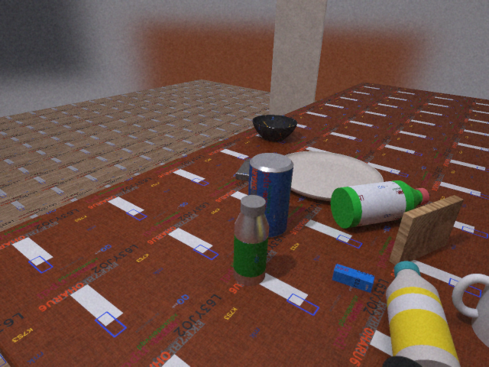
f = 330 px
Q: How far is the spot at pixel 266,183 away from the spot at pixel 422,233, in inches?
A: 9.1 inches
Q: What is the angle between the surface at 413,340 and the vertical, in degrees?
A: 56°
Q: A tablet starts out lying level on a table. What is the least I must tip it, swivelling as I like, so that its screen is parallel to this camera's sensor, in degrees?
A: 62°
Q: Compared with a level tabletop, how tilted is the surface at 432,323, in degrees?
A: 6°
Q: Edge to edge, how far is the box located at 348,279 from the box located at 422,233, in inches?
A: 2.4 inches
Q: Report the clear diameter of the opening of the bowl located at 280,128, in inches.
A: 4.8 inches
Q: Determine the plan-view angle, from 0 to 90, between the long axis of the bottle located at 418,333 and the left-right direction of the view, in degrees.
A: 74°
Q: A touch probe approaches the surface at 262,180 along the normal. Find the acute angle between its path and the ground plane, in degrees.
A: 0°
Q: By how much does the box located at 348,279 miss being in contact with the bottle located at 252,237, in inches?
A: 3.5 inches
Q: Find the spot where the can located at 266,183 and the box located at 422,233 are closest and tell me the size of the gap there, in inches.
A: 6.3 inches
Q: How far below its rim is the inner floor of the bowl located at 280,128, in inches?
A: 1.9 inches
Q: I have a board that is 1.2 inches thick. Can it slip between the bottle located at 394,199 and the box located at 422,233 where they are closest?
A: yes
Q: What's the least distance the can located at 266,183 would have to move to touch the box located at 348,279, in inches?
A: 4.1 inches
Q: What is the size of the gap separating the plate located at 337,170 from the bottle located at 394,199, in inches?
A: 0.5 inches
